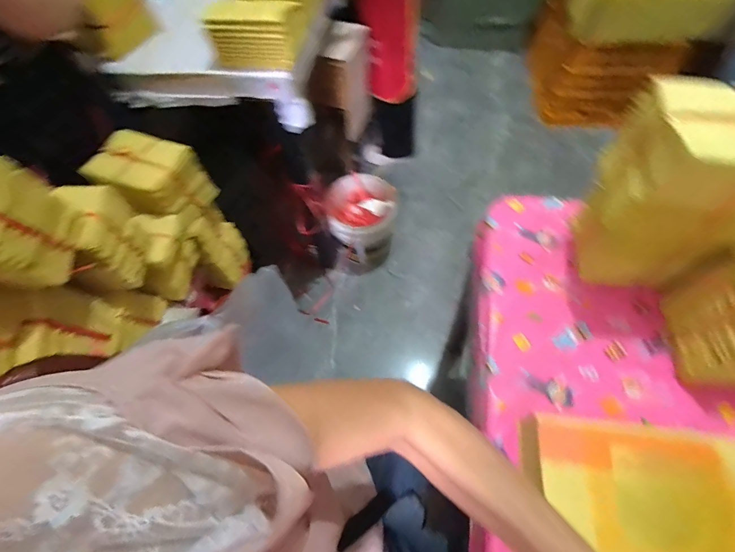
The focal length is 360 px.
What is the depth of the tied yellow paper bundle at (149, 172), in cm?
74.3
